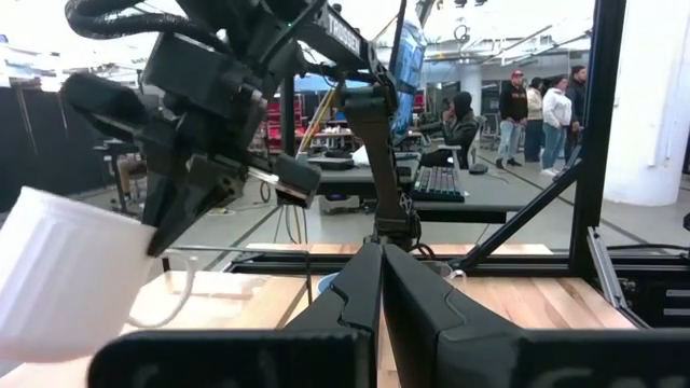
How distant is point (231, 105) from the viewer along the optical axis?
22.5 centimetres

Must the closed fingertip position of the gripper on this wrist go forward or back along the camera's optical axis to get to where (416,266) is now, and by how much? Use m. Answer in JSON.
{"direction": "back", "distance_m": 0.024}

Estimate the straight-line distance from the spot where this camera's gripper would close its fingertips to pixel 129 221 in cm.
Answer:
18.7

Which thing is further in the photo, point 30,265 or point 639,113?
point 639,113

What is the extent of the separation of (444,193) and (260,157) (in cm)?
86.8

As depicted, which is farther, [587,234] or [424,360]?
[587,234]

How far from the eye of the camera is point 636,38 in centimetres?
319.3

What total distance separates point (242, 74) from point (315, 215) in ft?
12.141

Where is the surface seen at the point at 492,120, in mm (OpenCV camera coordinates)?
(1865, -1005, 4500)

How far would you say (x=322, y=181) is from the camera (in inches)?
42.98

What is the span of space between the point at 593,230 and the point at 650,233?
308.4 cm

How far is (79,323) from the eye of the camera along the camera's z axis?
210 millimetres

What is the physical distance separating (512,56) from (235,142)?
5013mm

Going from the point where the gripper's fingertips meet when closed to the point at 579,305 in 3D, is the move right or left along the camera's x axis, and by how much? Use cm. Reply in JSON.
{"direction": "right", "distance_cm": 38.5}

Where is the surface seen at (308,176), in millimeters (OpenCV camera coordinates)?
(-29, -16, 262)

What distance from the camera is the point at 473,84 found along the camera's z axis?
14.773 feet

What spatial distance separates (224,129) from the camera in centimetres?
24.1

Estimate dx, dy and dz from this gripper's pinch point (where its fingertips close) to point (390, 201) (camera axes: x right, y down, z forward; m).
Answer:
(0.071, -0.013, 0.552)

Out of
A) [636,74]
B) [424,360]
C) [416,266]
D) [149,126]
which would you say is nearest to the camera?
[424,360]

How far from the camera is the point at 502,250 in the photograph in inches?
31.54

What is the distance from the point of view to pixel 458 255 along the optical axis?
2.553 ft

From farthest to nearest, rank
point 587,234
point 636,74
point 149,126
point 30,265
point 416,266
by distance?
point 636,74
point 587,234
point 149,126
point 30,265
point 416,266

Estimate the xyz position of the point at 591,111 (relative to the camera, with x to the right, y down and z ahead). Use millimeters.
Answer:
(429, -152, 609)

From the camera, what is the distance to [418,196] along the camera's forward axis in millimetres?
1059

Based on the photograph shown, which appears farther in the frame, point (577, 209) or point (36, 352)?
point (577, 209)

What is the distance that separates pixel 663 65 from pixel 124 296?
172.49 inches

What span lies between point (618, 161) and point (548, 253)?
3607mm
